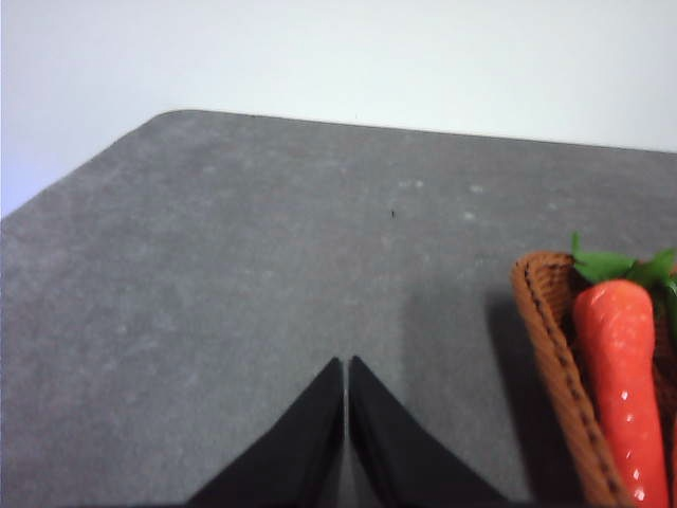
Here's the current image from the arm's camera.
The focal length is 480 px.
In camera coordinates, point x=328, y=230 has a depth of 45 centimeters.
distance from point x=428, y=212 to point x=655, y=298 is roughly 24 centimeters
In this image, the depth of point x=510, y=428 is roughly 27 centimeters.
